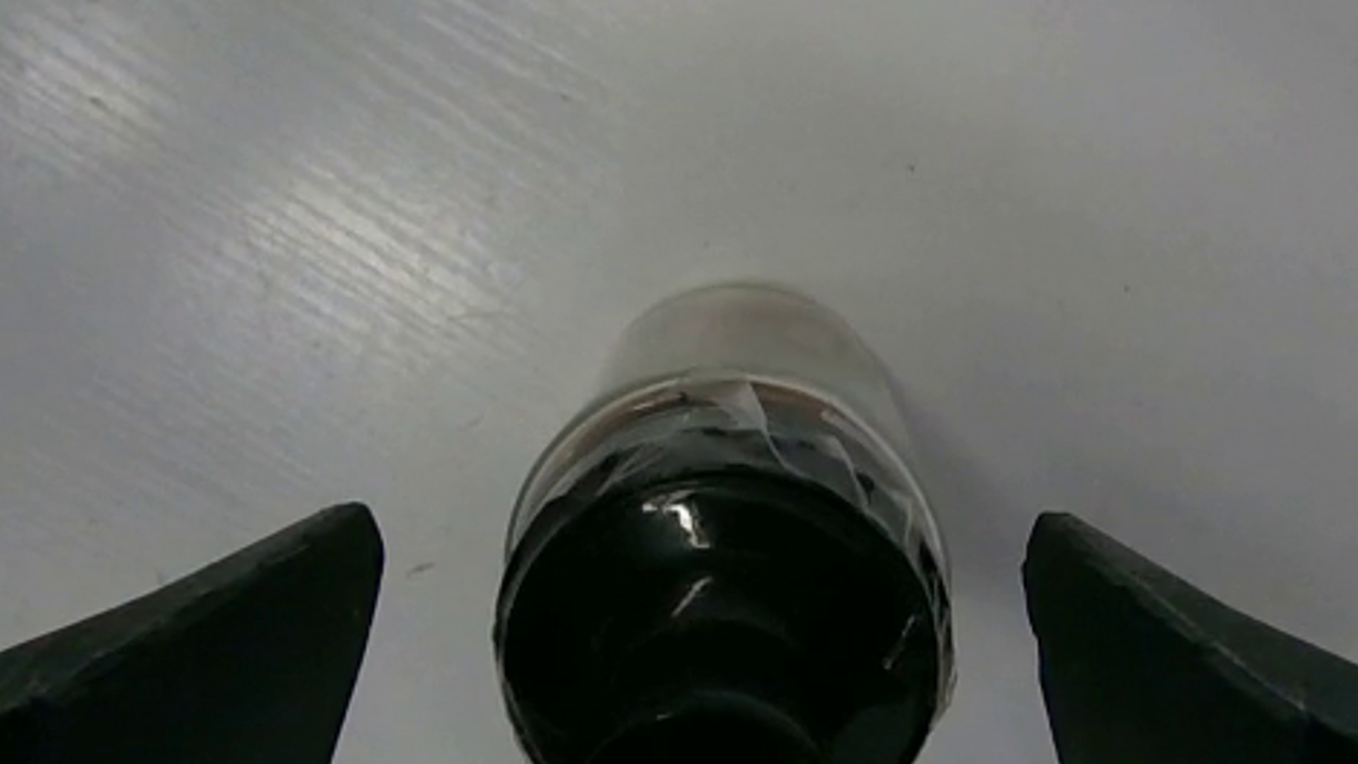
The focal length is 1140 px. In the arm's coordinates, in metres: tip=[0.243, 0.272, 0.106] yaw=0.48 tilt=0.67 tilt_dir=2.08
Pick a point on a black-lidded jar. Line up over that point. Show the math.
Black-lidded jar: pixel (730, 632)
Going straight down, the gripper lands at: (698, 535)
Gap right in the image ≈ 0.006 m
Gap up in the image ≈ 0.005 m (measured in the arm's xy plane; from this camera angle, the point appears below the landing spot)
Image right, in the arm's axes = (cos(yaw), sin(yaw)) = (cos(0.48), sin(0.48)) = (0.887, 0.462)
Image up, in the arm's axes = (-sin(yaw), cos(yaw)) = (-0.462, 0.887)
Move = gap right * image right + gap up * image up = 0.006 * (0.887, 0.462) + 0.005 * (-0.462, 0.887) = (0.003, 0.007) m
Target = tip + move = (0.243, 0.272) + (0.003, 0.007) = (0.246, 0.279) m
Length of the move = sqrt(0.003^2 + 0.007^2) = 0.008 m
Lined up already (within 0.02 m)? 0.008 < 0.02, so yes
